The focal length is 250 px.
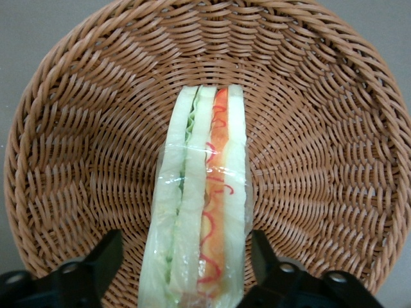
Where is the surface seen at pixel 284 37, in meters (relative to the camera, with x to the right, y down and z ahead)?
(0.055, -0.085, 0.175)

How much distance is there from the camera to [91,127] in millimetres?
205

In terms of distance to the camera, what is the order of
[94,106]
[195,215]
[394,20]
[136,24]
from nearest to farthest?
1. [195,215]
2. [136,24]
3. [94,106]
4. [394,20]

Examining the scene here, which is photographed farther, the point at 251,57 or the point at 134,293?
the point at 134,293

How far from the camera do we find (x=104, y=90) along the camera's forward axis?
191 millimetres

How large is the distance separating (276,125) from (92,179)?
6.48 inches

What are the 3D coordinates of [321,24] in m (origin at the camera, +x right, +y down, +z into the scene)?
(0.072, -0.084, 0.157)

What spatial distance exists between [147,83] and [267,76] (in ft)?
0.32

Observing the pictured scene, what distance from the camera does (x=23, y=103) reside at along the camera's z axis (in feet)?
0.53

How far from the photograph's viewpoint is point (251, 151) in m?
0.21

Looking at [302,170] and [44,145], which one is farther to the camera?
[302,170]

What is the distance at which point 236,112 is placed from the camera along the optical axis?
0.17m

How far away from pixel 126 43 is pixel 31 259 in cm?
16.7

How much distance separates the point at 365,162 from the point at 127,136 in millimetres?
193

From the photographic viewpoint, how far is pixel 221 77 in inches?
7.95

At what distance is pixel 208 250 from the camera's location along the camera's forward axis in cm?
11.9

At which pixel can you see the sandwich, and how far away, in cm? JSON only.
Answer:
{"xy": [202, 205], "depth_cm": 13.1}

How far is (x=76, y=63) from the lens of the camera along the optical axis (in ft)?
0.53
